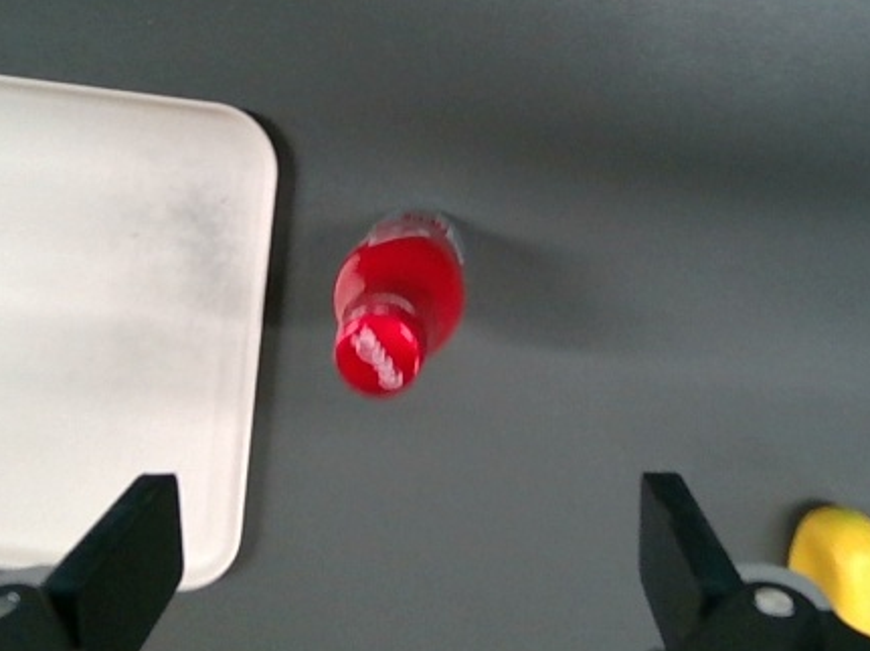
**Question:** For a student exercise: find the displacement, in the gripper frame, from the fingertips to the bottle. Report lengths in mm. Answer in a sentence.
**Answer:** You'd move 9 mm left, 15 mm up and 113 mm forward.

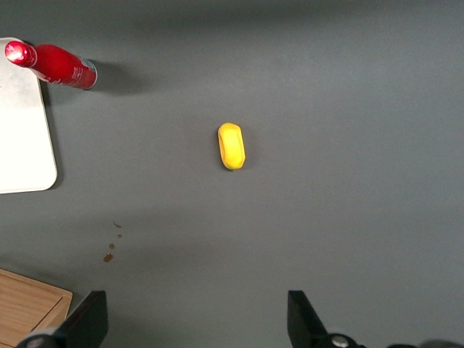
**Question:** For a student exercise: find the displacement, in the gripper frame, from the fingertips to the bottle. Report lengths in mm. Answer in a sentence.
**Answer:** You'd move 205 mm left, 188 mm up and 280 mm forward.

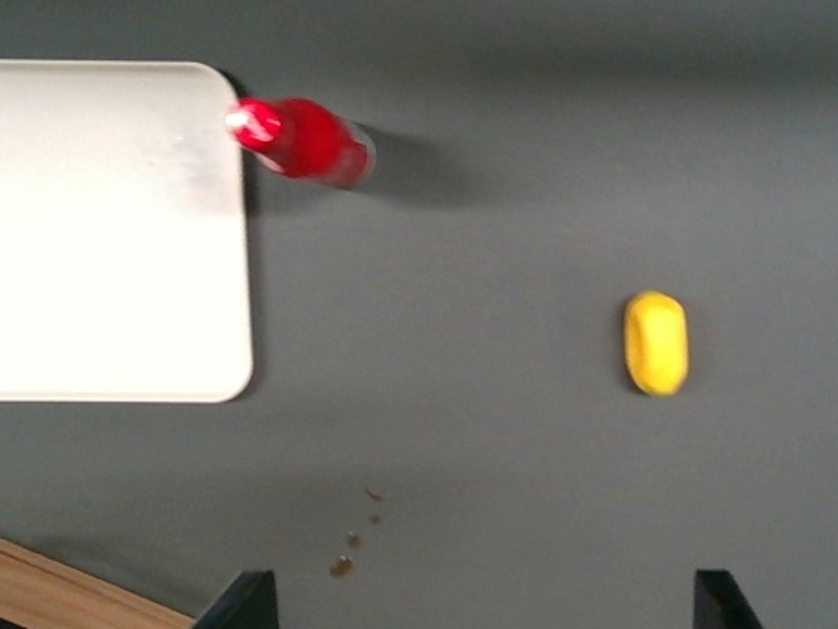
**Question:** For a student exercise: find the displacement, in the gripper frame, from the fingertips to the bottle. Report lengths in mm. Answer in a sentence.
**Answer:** You'd move 122 mm left, 137 mm up and 272 mm forward.

